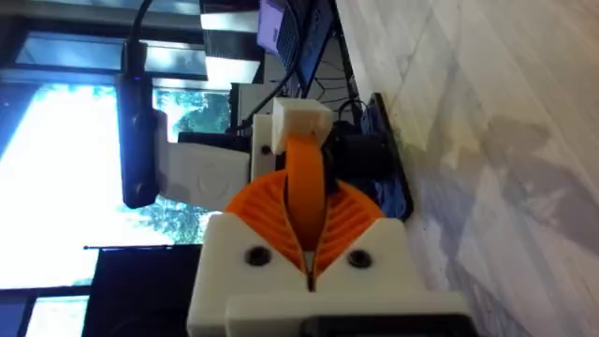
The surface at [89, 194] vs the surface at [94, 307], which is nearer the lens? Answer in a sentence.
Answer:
That would be the surface at [94, 307].
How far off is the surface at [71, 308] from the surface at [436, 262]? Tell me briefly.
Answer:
Roughly 2.89m.
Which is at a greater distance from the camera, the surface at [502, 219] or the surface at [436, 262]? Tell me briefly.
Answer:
Probably the surface at [436, 262].
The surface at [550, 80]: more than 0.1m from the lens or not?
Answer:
yep
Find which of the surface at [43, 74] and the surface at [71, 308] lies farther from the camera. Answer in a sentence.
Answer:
The surface at [43, 74] lies farther out.
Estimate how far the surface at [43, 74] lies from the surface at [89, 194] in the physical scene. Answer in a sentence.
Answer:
I'd say 1.37m.
